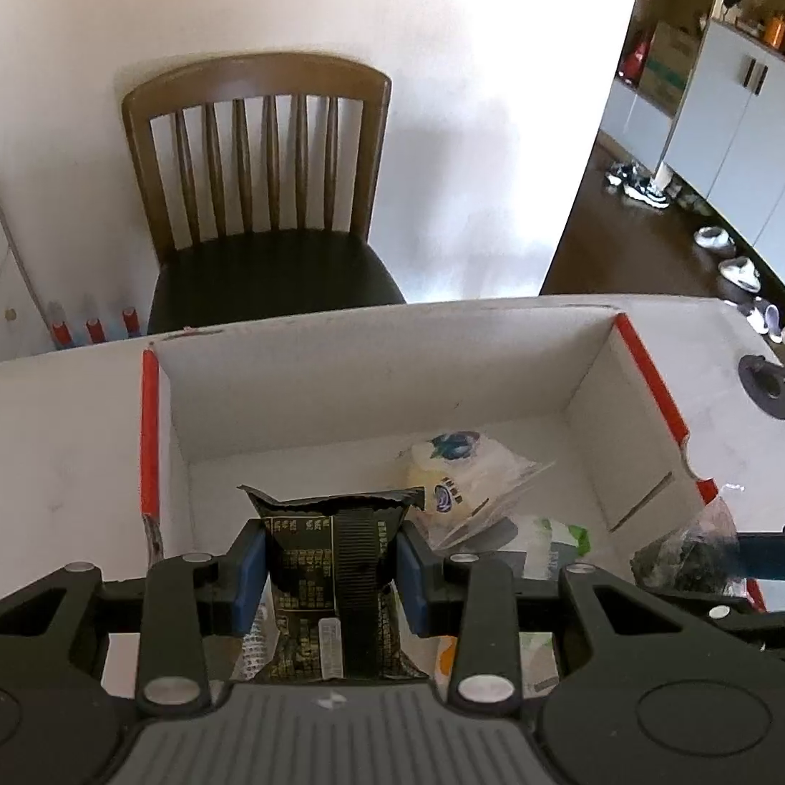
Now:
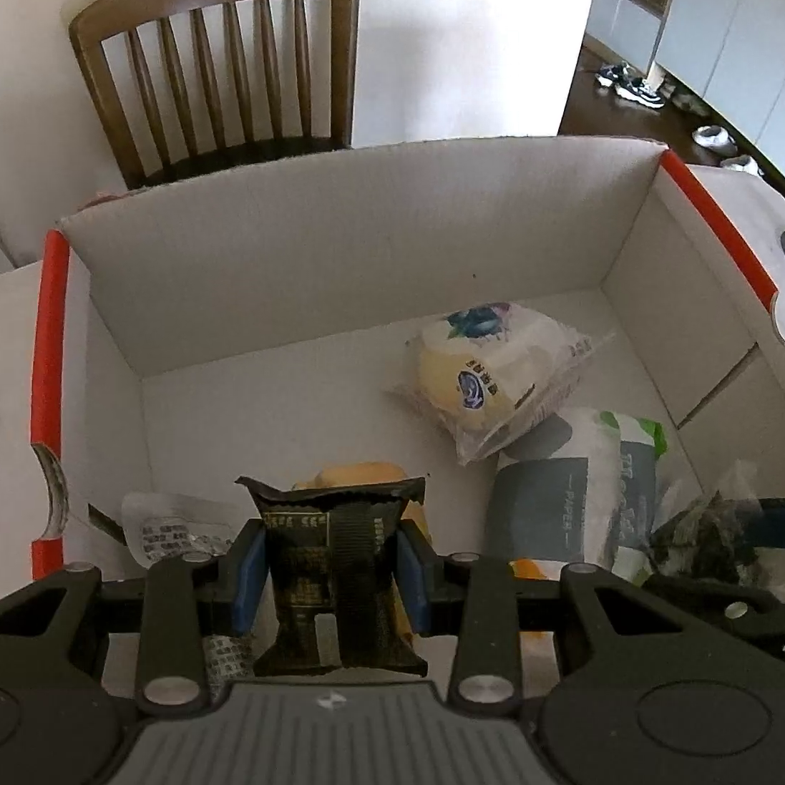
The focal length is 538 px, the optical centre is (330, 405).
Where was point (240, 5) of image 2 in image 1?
[280, 100]
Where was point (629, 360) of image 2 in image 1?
[577, 474]
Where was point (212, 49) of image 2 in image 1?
[250, 138]
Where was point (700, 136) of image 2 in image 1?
[702, 237]
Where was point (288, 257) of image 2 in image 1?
[317, 386]
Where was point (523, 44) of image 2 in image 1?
[535, 153]
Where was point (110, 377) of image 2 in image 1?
[176, 462]
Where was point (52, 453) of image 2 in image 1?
[155, 521]
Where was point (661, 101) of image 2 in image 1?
[667, 201]
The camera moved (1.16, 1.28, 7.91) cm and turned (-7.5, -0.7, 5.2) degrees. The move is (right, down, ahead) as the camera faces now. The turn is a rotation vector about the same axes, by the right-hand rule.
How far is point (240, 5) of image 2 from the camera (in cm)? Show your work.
Same point in image 1: (280, 100)
Lens distortion: too large to triangulate
Depth by eye ~ 68.0 cm
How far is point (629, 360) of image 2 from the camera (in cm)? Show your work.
Same point in image 1: (577, 474)
Lens distortion: too large to triangulate
Depth by eye ~ 26.6 cm
